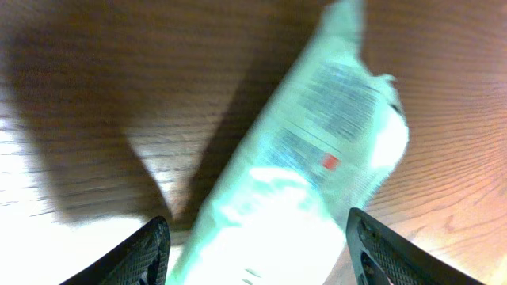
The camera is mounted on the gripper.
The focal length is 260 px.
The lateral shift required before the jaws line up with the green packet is three centimetres right.
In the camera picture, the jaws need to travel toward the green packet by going up.
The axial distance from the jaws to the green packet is two centimetres.
